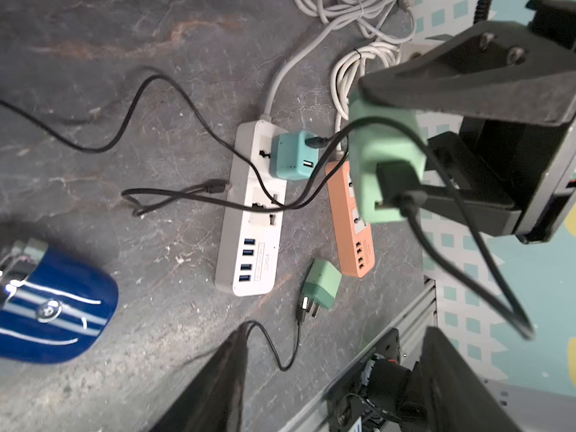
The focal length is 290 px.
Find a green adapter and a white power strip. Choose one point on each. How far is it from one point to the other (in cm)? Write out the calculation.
Green adapter: pixel (320, 287), depth ~ 35.5 cm
White power strip: pixel (247, 256), depth ~ 27.0 cm
Offset in the image plane ~ 8.4 cm
Depth offset = 35.5 - 27.0 = 8.5 cm
Distance = sqrt(offset in the image plane**2 + depth offset**2) = sqrt(8.4**2 + 8.5**2) = 12.0 cm
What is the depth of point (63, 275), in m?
0.172
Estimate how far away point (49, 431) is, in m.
0.187
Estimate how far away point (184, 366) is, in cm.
25.4
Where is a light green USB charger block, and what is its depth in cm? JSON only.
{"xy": [378, 144], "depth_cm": 11.5}
